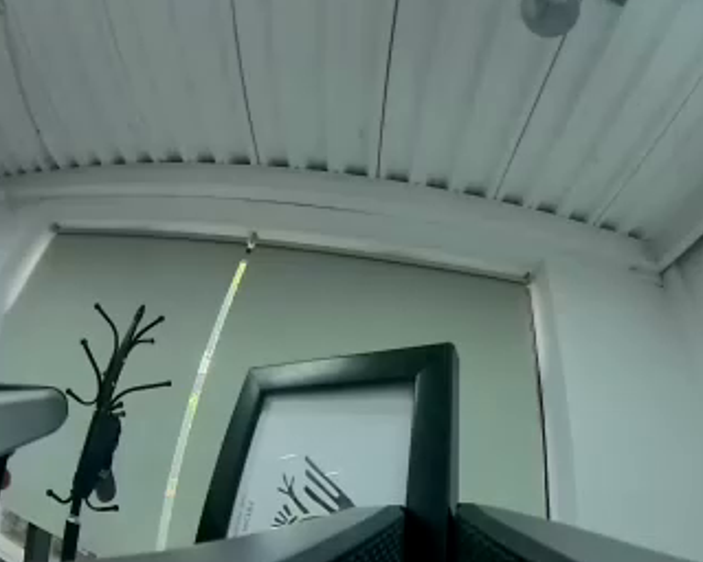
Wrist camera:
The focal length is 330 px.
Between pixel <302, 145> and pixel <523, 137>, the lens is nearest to pixel <523, 137>.
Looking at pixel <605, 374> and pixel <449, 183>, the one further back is pixel <449, 183>.
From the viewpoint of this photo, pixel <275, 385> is 0.15 metres away.
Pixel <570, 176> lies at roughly 1.56 metres from the camera.
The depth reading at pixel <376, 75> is 1.45 metres.
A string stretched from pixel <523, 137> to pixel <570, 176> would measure 0.37 metres.
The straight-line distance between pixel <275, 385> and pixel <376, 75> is 1.64 metres.
